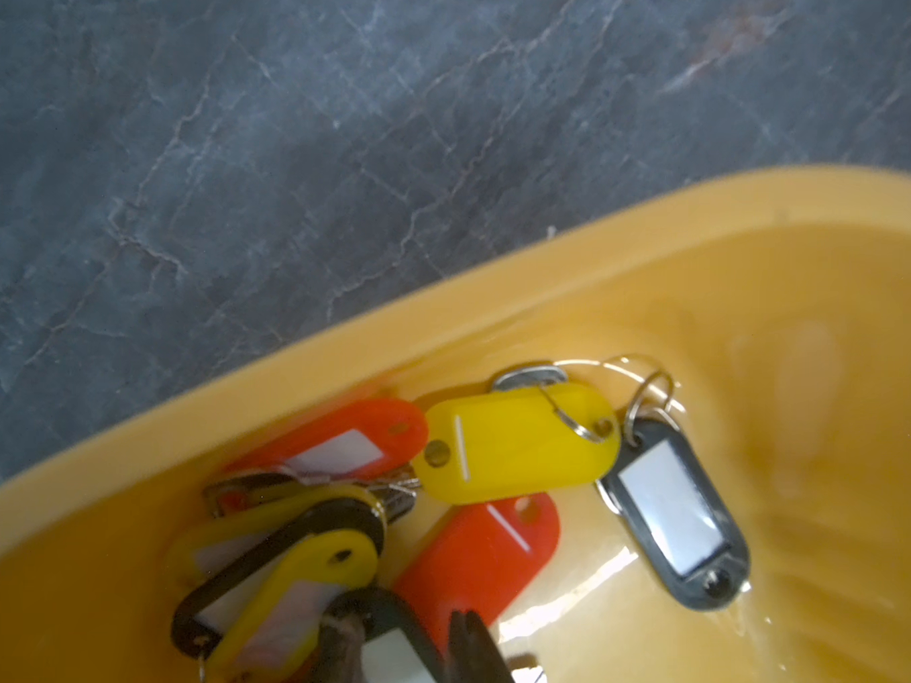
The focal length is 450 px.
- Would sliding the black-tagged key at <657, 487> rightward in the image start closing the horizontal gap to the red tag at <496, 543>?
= no
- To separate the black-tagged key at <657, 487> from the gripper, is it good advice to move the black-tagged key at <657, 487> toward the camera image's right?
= yes
